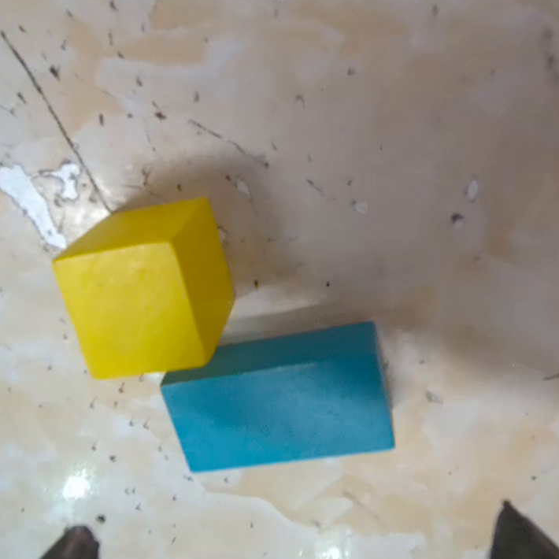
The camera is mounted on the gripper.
Operator: From the viewpoint of someone facing the lens, which side is the yellow wooden cube at (142, 286) on when compared to the small teal wooden block at (281, 397), right or left?
1. left
2. right
Robot: 2. right
Operator: If a divider were set up midway between the yellow wooden cube at (142, 286) and the small teal wooden block at (281, 397), which compartment would the yellow wooden cube at (142, 286) end up in, from the camera's view: right or left?
1. right
2. left
Robot: 2. left
Operator: If the items were numbered upward starting from the bottom of the picture, which of the small teal wooden block at (281, 397) or the yellow wooden cube at (142, 286) gets the smaller number?
1. the small teal wooden block
2. the yellow wooden cube
Robot: 1. the small teal wooden block
